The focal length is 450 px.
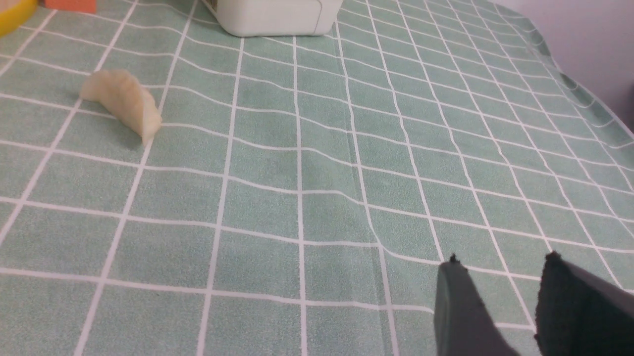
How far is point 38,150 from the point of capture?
0.246 m

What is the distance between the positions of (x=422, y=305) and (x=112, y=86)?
224mm

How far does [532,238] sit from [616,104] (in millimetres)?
665

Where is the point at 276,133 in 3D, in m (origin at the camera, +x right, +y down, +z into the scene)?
(-0.036, -0.038, 0.320)

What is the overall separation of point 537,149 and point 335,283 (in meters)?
0.277

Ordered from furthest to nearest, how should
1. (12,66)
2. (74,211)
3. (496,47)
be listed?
(496,47)
(12,66)
(74,211)

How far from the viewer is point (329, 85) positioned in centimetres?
39.0

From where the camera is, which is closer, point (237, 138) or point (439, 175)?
point (237, 138)

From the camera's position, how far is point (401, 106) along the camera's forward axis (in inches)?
15.86

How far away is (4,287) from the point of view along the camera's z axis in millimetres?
189

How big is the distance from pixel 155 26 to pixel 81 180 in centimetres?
18.2

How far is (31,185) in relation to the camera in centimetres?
22.9

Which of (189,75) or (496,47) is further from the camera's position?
(496,47)

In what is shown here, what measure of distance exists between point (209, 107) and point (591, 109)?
45.4cm

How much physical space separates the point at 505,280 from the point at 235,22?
295 millimetres

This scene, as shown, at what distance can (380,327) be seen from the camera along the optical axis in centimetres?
23.2

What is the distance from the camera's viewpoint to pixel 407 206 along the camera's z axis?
0.308m

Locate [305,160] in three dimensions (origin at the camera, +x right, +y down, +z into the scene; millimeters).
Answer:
(-14, -18, 309)

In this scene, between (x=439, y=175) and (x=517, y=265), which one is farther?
(x=439, y=175)

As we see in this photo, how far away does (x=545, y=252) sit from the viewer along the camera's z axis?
31.8 cm

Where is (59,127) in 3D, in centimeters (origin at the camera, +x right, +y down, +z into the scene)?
(-15.5, -3.4, 26.2)

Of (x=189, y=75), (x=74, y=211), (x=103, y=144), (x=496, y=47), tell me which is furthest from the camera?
(x=496, y=47)

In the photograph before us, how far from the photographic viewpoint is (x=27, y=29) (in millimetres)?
316
